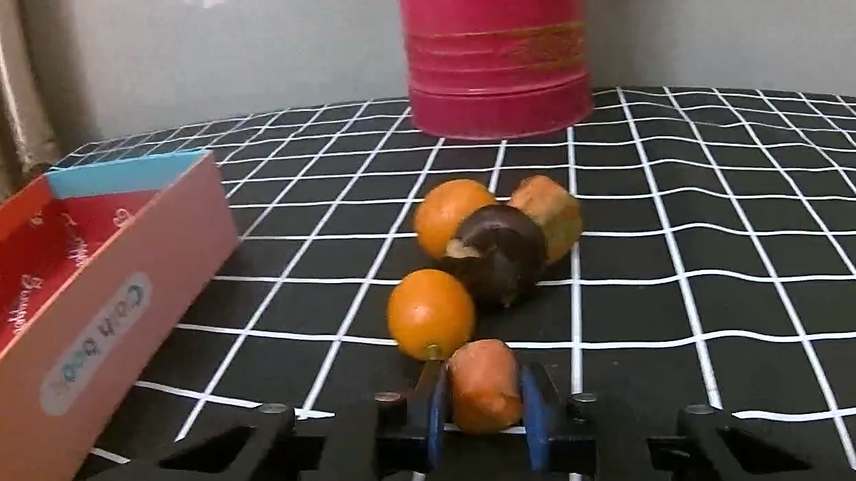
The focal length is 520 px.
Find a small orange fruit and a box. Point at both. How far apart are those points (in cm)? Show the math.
Small orange fruit: pixel (429, 314), depth: about 17.2 cm
Box: pixel (56, 302), depth: about 13.5 cm
Difference in the image plane: about 13.3 cm
Depth difference = 17.2 - 13.5 = 3.7 cm
Total distance = sqrt(difference in the image plane^2 + depth difference^2) = sqrt(13.3^2 + 3.7^2) = 13.8 cm
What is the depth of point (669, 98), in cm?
41.4
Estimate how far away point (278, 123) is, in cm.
45.2
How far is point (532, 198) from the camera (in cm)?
21.0
